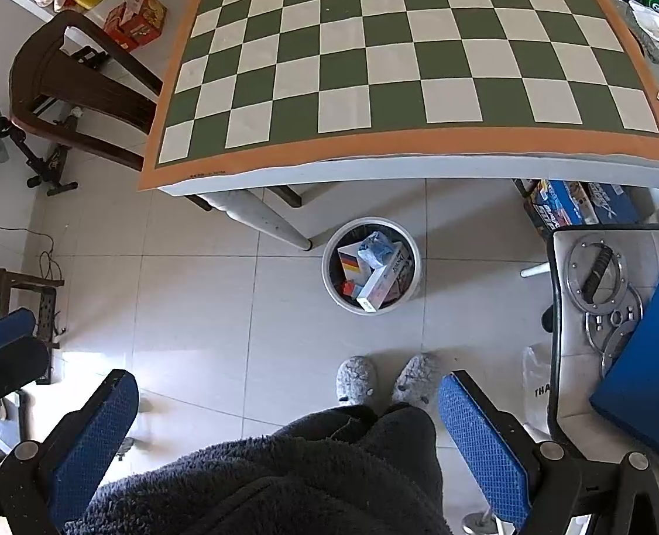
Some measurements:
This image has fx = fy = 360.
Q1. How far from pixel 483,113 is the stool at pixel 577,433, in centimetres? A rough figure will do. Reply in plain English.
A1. The actual distance between the stool at pixel 577,433 and pixel 483,113 is close to 55 centimetres.

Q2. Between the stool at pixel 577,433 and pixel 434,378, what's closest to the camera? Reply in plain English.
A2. Measured from the camera, the closer of the stool at pixel 577,433 and pixel 434,378 is the stool at pixel 577,433.

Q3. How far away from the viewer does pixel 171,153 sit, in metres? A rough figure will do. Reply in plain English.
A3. In camera coordinates, pixel 171,153 has a depth of 0.55 metres.

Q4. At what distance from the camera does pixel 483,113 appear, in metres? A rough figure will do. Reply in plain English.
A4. The distance between the lens and pixel 483,113 is 0.41 metres.

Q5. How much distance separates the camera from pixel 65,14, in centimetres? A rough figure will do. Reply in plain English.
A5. The camera is separated from pixel 65,14 by 64 centimetres.

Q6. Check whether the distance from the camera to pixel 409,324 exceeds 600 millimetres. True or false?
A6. True.

